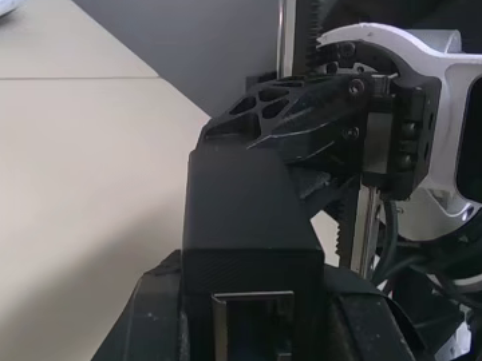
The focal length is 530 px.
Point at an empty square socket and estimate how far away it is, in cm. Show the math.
Location: (249, 329)
Edge pixels: (214, 334), (291, 331)
Size in pixels = √((291 − 214)² + (334 − 331)²) = 77 px
Actual size ≈ 1.1 cm
Distance = focal length × actual size ÷ size in pixels = 530 × 1.1 ÷ 77 = 7.6 cm
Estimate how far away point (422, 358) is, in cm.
6.6
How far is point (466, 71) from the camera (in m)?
0.153
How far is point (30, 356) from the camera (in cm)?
23.7
